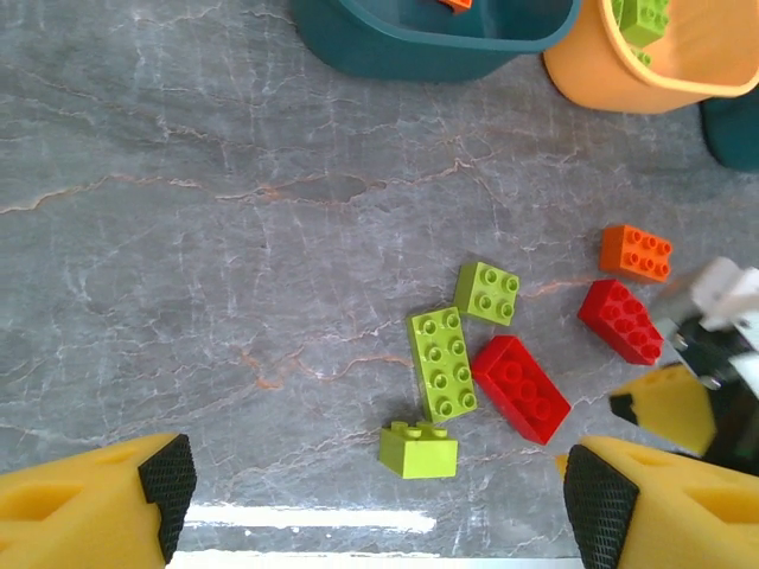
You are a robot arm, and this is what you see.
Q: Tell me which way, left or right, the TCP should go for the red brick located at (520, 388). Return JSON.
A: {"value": "right"}
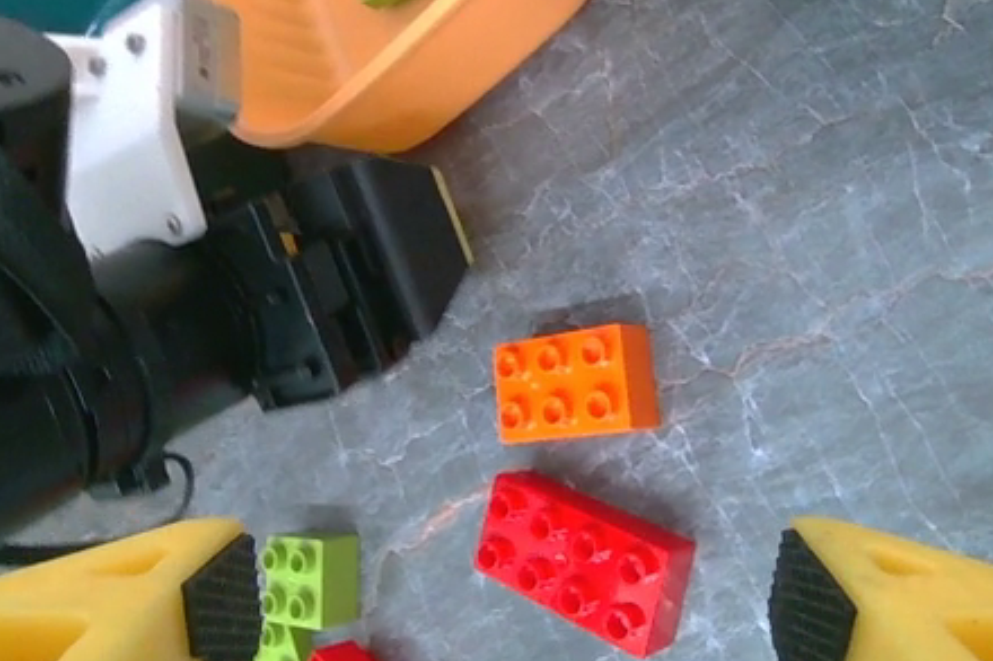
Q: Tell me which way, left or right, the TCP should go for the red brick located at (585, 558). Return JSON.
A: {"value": "right"}
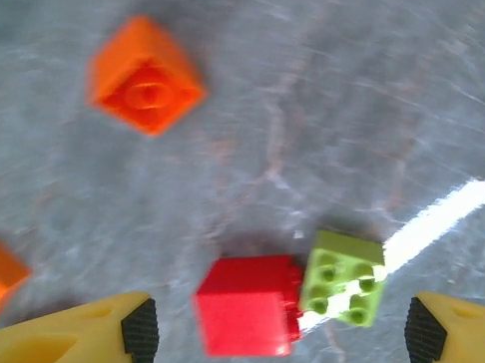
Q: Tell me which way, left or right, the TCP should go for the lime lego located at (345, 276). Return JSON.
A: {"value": "right"}
